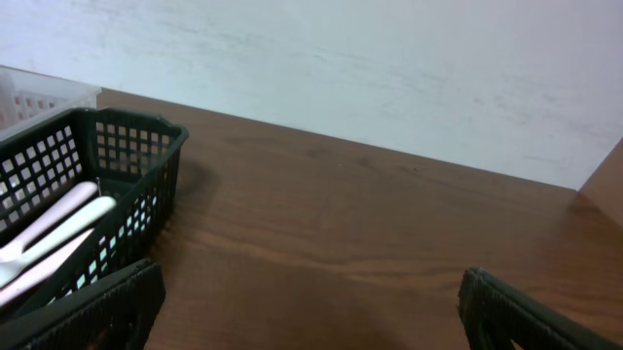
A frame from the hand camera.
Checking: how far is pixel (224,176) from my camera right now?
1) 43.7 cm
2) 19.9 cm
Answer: 1)
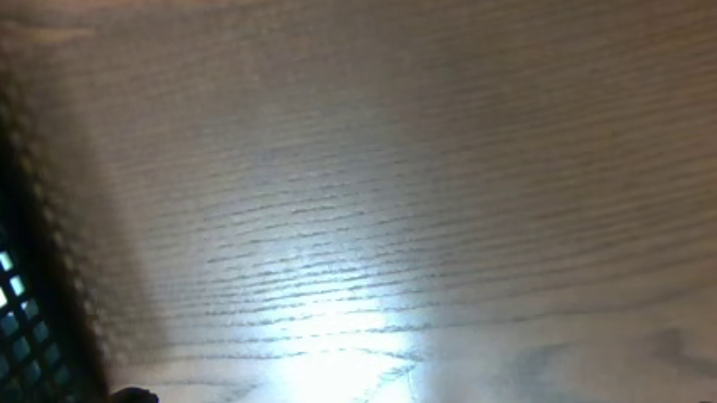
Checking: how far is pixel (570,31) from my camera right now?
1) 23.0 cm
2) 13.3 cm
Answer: 1)
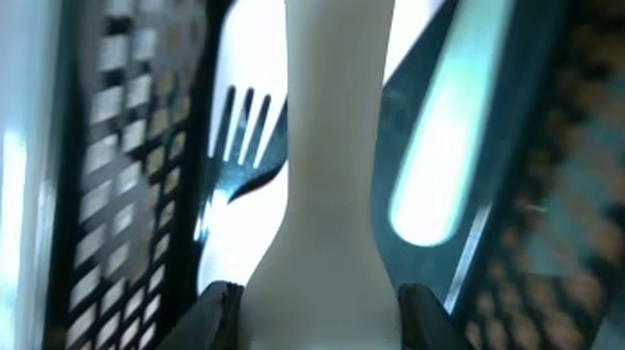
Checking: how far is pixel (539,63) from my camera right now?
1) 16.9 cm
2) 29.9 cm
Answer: 1)
